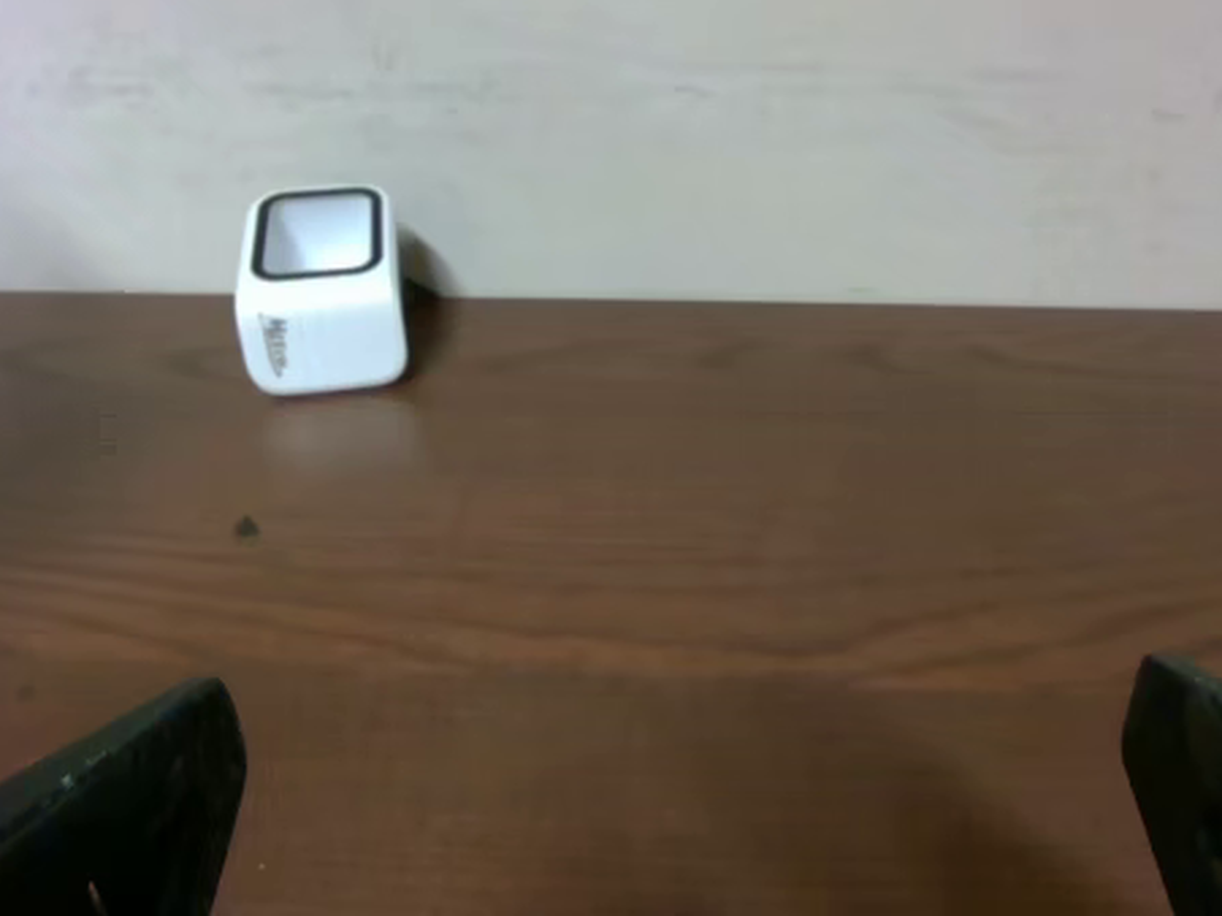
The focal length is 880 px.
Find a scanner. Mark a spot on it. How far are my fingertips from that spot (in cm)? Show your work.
Where the fingertips would meet: pixel (665, 747), depth ~ 9.5 cm
Scanner: pixel (326, 288), depth ~ 46.9 cm
Forward = object depth - fingertip depth = 46.9 - 9.5 = 37.4 cm
Right of the fingertips ~ -18.2 cm
Down from the fingertips ~ -10.8 cm
Distance = sqrt(forward**2 + right**2 + down**2) = sqrt(37.4**2 + (-18.2)**2 + (-10.8)**2) = 43.0 cm
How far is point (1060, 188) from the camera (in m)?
0.54
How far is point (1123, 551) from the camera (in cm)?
37.5
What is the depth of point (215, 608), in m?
0.35
